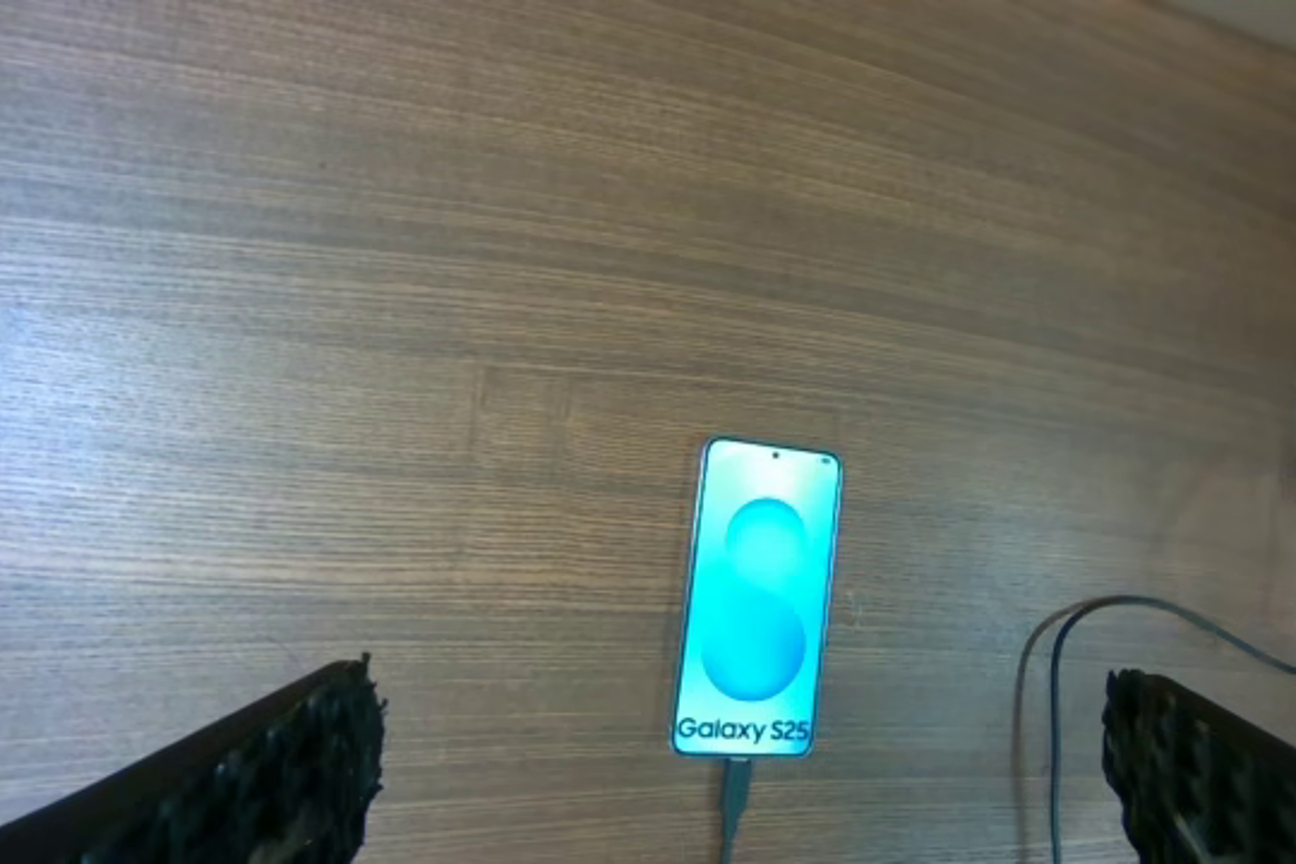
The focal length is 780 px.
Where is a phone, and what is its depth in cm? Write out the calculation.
Pixel: (769, 490)
Opposite edges: (739, 753), (774, 446)
Apparent span = √((774 − 739)² + (753 − 446)²) = 309 px
True span ≈ 14.4 cm
Distance from the camera = focal length × true span ÷ apparent span = 780 × 14.4 ÷ 309 = 36.3 cm
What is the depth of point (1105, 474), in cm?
45.1
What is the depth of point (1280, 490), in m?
0.50
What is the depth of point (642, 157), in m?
0.37
